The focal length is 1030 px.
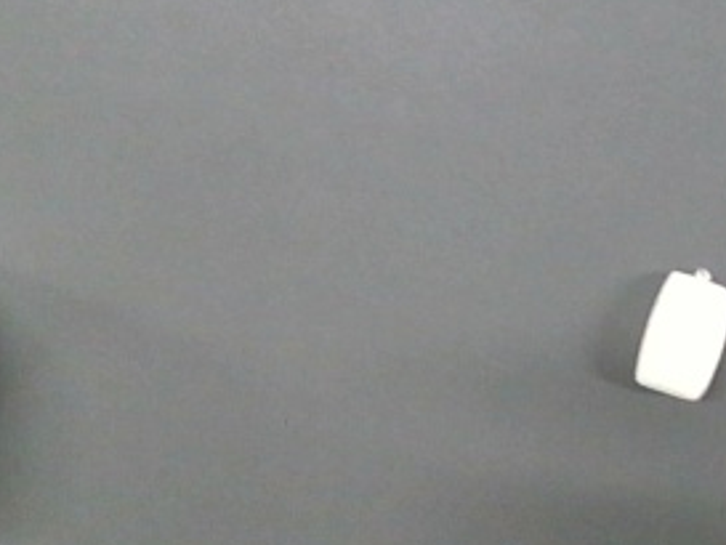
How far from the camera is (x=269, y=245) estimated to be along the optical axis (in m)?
0.570

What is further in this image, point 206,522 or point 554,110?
point 206,522

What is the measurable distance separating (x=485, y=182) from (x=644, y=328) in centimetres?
11.6

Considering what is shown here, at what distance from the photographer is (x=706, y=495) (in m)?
0.551

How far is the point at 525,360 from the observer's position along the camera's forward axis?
556 millimetres

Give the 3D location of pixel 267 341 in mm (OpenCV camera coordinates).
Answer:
(-52, 39, 579)

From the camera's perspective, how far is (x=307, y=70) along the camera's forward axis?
1.806ft

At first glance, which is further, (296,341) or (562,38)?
(296,341)

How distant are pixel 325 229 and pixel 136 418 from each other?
0.513 feet

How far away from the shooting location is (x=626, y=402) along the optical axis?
0.551 metres

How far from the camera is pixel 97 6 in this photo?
564 mm

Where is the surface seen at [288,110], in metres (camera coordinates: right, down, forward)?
(-0.038, -0.086, 0.556)

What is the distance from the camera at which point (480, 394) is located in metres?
0.564

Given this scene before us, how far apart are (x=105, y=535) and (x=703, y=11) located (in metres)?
0.444

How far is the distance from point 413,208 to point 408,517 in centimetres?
17.5

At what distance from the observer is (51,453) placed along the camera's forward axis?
613 millimetres

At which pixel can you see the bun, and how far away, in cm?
(684, 338), 51.1 cm

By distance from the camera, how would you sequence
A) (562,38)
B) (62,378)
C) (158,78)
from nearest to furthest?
(562,38), (158,78), (62,378)
